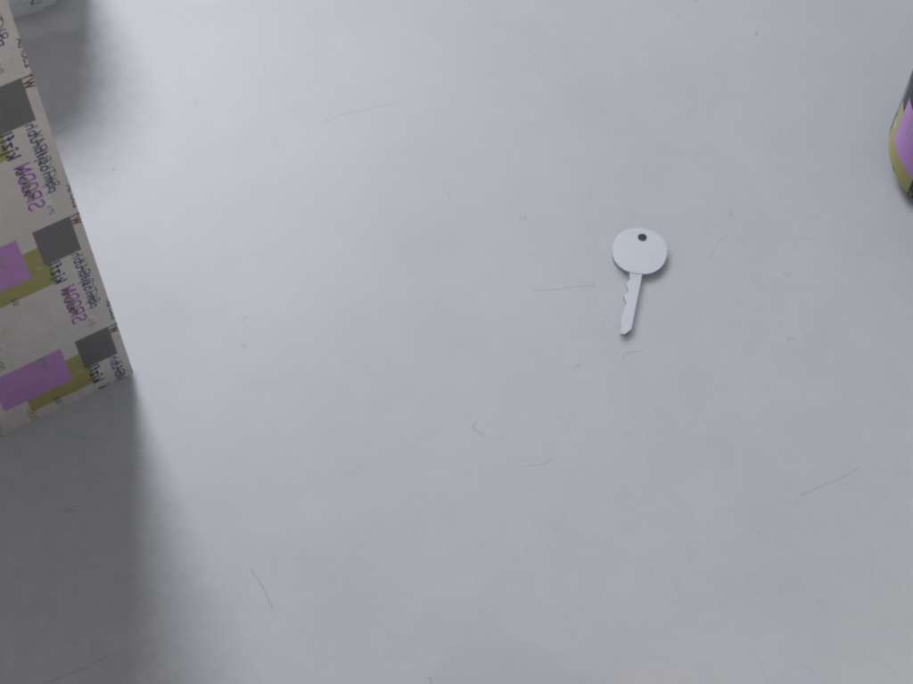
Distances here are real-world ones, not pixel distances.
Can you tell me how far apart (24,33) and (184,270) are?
15.9cm

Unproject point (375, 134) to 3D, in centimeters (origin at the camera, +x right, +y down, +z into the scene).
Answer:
(-3.6, -9.4, 75.4)

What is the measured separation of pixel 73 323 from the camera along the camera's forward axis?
0.641 meters

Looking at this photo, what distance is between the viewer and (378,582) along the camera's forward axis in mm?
647

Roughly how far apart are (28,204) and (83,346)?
0.099 metres

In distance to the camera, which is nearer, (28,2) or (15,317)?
(15,317)

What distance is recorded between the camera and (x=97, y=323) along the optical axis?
650 millimetres

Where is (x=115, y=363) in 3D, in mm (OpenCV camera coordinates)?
(-139, 9, 679)

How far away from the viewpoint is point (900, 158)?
0.728 meters

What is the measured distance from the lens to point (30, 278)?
1.983 feet

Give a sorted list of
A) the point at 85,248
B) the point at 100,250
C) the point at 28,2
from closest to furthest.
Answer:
the point at 85,248
the point at 100,250
the point at 28,2

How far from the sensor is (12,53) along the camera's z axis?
51.1 cm

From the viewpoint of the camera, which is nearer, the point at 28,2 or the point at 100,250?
the point at 100,250

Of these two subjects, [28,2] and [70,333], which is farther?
[28,2]

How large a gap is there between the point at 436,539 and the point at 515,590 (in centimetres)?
3.7

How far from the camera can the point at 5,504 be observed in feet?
2.175

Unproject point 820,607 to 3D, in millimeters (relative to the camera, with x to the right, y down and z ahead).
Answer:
(140, 103, 643)

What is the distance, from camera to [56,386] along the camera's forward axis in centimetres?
66.9

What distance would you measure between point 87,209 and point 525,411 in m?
0.215

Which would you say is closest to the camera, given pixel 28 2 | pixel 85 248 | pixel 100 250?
pixel 85 248

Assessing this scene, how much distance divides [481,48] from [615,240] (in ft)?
0.404

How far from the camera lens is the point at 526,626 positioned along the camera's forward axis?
0.638 metres

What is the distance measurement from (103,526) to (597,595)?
7.71 inches
